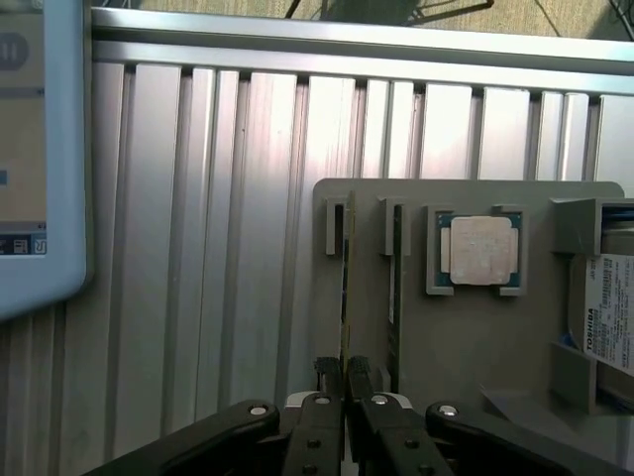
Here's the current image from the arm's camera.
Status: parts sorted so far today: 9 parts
Q: Which is closer to where the photo was taken from, the grey holder at [466, 328] or the hard drive at [606, 312]?
A: The hard drive
Q: Which one is deeper in the image, the point at [404, 444] or the square silver CPU at [480, 251]?
A: The square silver CPU at [480, 251]
Q: The white-framed screen at [40, 149] — depth? (in millimeters)
A: 238 millimeters
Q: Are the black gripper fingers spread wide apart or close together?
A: Close together
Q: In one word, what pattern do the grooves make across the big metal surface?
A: Stripes
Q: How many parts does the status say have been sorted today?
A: The status says 9 parts have been sorted today.
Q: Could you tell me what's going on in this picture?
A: A black gripper reaches over a grey plate that holds computer parts, including a square processor, thin upright boards and a Toshiba drive. The plate sits on a shiny metal surface, and part of a screen shows at the left edge.
